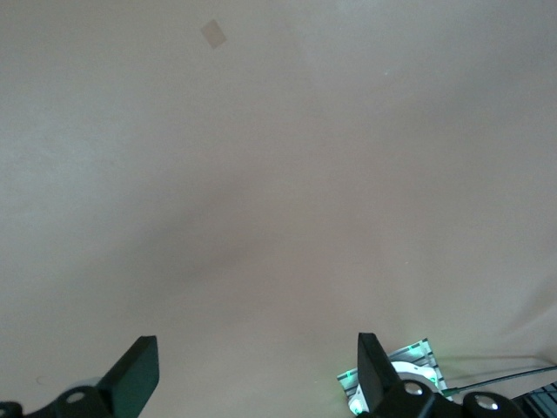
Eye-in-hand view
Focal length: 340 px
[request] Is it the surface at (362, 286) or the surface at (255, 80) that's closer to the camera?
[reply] The surface at (255, 80)
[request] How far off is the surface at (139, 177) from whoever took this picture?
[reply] 50.4 centimetres
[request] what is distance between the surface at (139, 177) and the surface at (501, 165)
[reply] 57.1 centimetres
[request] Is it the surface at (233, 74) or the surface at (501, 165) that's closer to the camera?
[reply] The surface at (233, 74)
